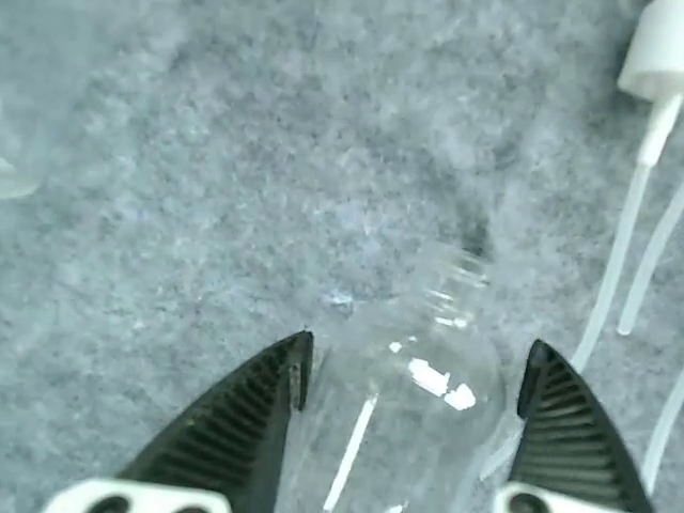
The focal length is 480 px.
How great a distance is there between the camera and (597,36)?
0.392 ft

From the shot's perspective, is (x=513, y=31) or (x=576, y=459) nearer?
(x=576, y=459)

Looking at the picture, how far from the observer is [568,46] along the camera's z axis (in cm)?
11.9

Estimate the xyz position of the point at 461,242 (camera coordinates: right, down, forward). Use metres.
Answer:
(0.028, -0.004, 0.127)

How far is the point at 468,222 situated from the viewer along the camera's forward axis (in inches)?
4.96

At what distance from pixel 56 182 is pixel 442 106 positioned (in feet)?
0.317

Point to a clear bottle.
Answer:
(428, 369)

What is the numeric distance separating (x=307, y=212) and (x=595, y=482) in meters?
0.084

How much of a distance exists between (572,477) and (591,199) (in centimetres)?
7.2

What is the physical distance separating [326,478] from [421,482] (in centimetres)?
2.6

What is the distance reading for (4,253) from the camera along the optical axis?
120mm

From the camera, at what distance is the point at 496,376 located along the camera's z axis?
0.439 feet

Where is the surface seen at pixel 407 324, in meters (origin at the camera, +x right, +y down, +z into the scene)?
(0.014, 0.018, 0.130)

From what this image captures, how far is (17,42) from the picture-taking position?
0.111 m

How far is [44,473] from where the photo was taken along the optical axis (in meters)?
0.131

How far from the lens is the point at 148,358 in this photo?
0.417 ft
